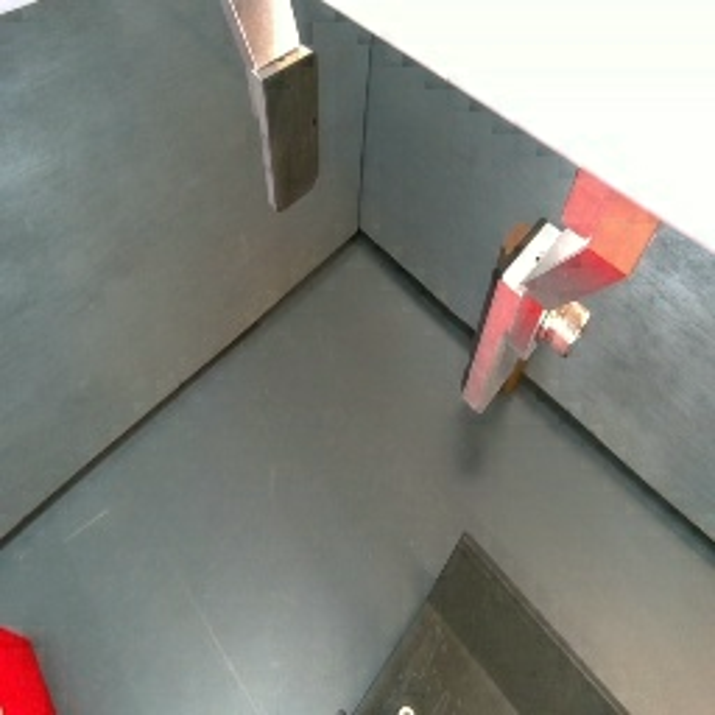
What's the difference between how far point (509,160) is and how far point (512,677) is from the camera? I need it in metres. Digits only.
0.105
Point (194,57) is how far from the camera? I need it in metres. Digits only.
0.327
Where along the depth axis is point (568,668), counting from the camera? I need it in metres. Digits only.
0.221
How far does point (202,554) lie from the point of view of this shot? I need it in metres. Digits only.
0.280
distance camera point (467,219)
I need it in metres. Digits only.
0.356
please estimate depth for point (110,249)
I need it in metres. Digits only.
0.304
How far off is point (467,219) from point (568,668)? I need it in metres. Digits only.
0.245
